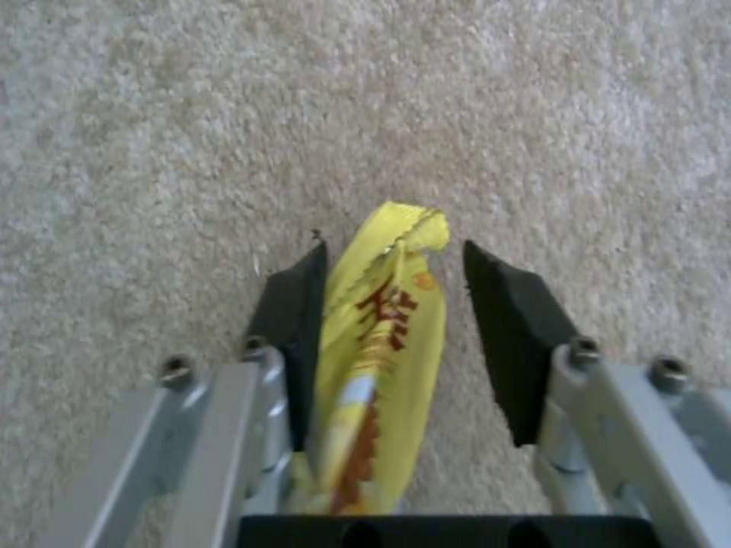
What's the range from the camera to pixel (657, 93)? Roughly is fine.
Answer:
approx. 0.19 metres
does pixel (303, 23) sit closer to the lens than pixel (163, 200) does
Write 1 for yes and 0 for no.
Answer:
0
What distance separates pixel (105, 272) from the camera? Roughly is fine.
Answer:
approx. 0.13 metres
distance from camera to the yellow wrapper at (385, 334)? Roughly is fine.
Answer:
approx. 0.12 metres
